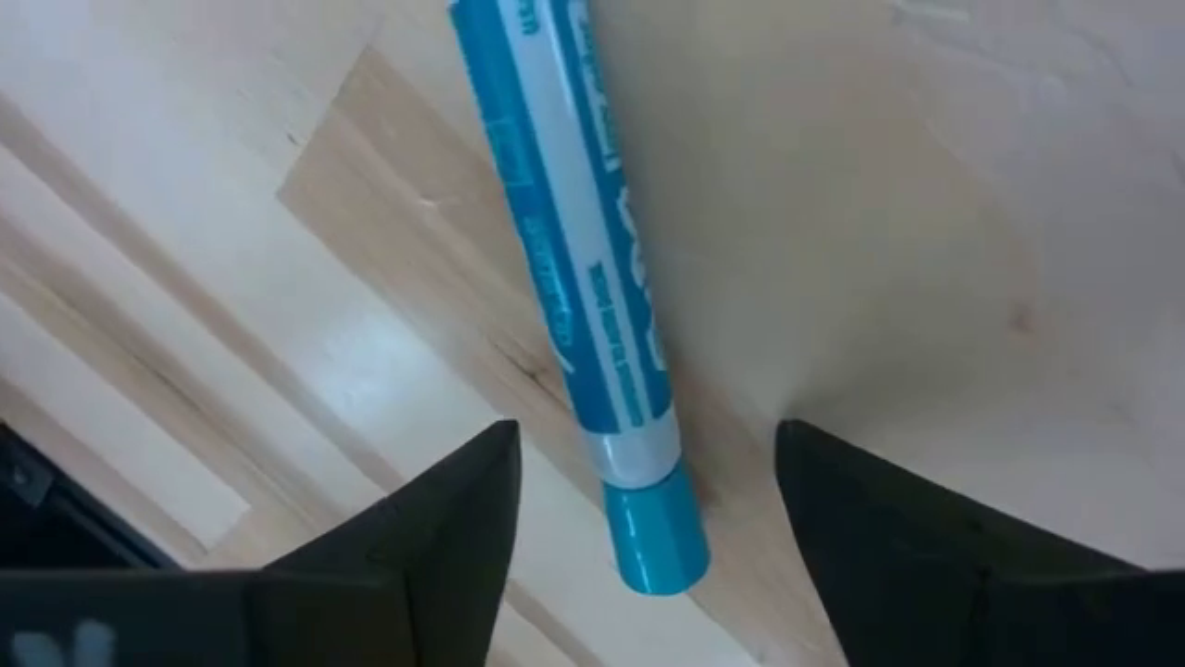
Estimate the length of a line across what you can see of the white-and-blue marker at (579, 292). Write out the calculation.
Actual size ≈ 1.5 cm
Edge pixels: (539, 304), (643, 274)
Apparent size = √((643 − 539)² + (304 − 274)²) = 108 px
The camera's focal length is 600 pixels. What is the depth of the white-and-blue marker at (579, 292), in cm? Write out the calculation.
Depth = focal length × actual size ÷ apparent size = 600 × 1.5 ÷ 108 = 8.3 cm
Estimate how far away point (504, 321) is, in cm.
9.3
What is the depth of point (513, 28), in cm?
6.8
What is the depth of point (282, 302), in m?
0.102
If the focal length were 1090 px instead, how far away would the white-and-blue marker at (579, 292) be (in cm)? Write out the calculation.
Depth = focal length × actual size ÷ apparent size = 1090 × 1.5 ÷ 108 = 15.1 cm
